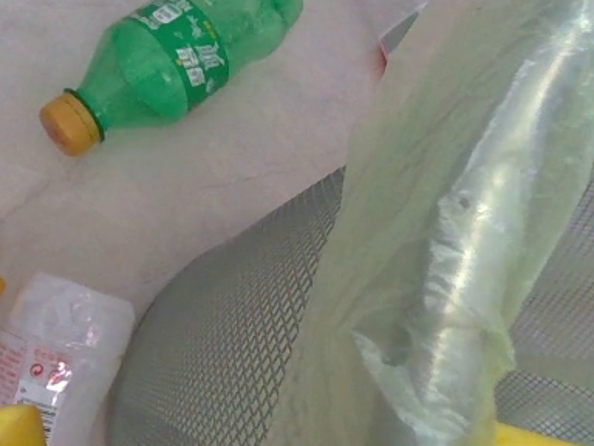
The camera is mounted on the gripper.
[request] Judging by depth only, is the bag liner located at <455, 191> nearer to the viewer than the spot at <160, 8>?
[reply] yep
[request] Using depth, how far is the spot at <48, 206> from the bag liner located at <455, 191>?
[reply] Just about 28.4 centimeters.
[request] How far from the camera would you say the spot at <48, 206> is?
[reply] Close to 31.2 centimeters.
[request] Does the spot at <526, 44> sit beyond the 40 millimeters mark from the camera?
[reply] yep
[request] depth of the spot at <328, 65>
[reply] Somewhere near 41.1 centimeters.
